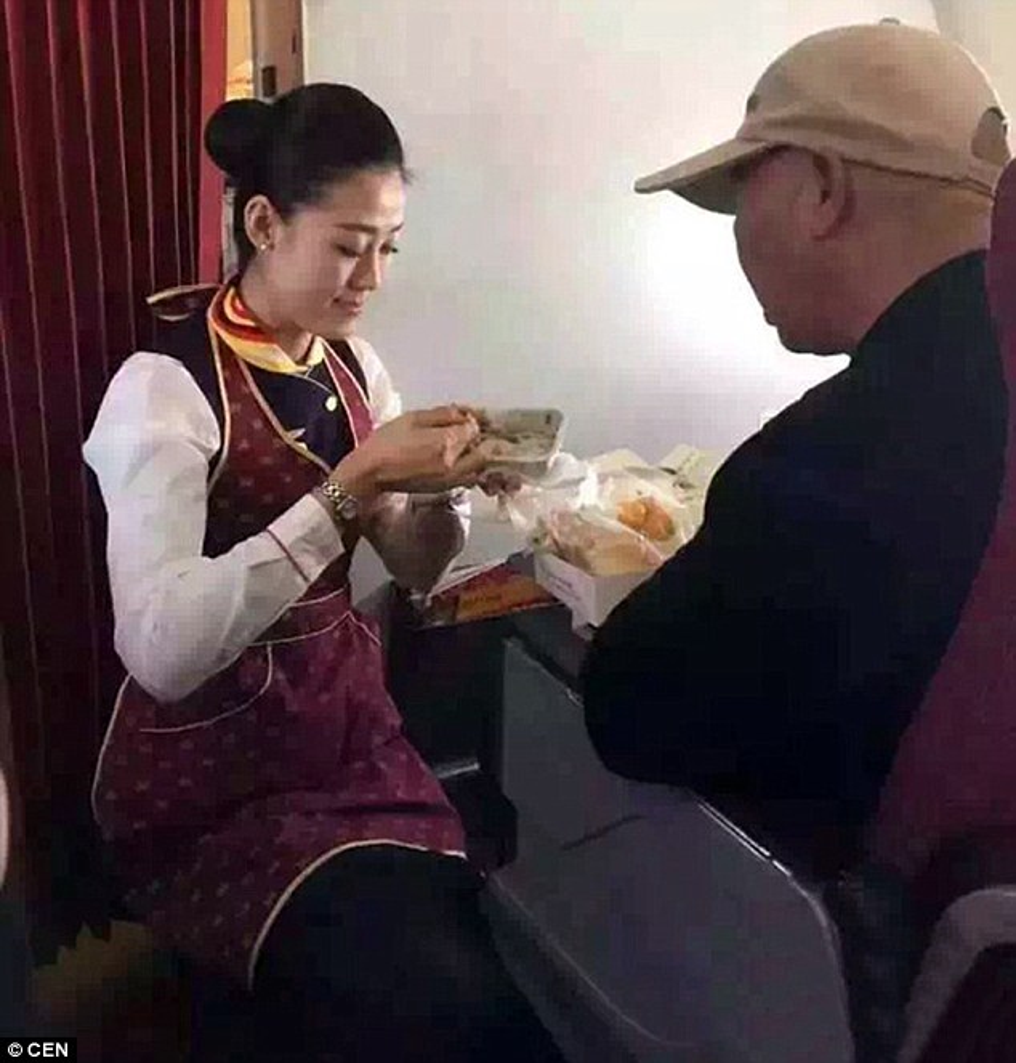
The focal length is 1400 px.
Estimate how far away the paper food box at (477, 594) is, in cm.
176.3
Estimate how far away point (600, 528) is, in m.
1.439
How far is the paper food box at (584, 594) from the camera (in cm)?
135.4
